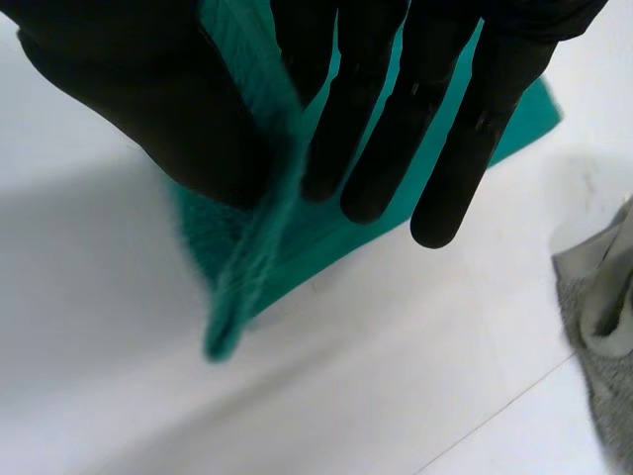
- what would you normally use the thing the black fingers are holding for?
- wiping or drying things
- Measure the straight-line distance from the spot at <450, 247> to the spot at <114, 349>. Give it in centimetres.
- 19.2 centimetres
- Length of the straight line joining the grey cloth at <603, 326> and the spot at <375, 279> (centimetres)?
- 17.7 centimetres
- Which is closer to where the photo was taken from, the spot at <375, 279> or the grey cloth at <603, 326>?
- the spot at <375, 279>
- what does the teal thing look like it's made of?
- it looks like it's made of soft, fuzzy fabric.
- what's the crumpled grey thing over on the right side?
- a grey cloth
